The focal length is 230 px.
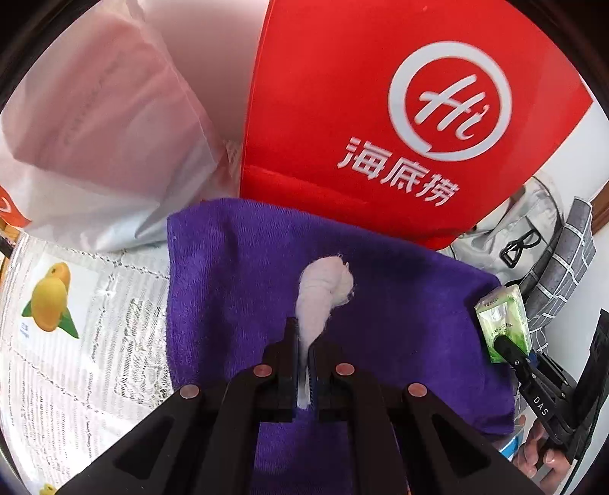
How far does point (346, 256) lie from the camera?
0.613 ft

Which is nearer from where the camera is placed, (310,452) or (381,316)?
(310,452)

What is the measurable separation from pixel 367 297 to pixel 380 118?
14.0 centimetres

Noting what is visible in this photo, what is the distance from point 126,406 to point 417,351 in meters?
0.248

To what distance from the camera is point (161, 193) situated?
0.427 feet

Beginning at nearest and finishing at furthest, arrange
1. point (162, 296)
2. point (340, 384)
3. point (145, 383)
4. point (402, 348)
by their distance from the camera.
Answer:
point (340, 384) < point (145, 383) < point (162, 296) < point (402, 348)

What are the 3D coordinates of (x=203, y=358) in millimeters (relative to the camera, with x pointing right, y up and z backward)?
(-56, -54, -118)

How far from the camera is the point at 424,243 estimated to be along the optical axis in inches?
8.40

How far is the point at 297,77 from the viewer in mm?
95

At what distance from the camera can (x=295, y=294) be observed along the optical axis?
0.175 meters

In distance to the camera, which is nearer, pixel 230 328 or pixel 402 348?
pixel 230 328

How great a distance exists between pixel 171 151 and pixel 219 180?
6.4 cm

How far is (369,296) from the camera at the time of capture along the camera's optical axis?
0.194 m

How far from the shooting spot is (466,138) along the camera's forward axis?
0.345 ft

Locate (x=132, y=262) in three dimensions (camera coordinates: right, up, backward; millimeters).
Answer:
(-135, 2, -153)

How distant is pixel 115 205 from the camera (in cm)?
10.4

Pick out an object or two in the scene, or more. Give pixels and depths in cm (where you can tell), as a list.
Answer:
- pale plastic bag (95,133)
- red bag (343,114): 11.3 cm
- purple towel (236,274): 15.7 cm

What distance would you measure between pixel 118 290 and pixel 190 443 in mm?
152
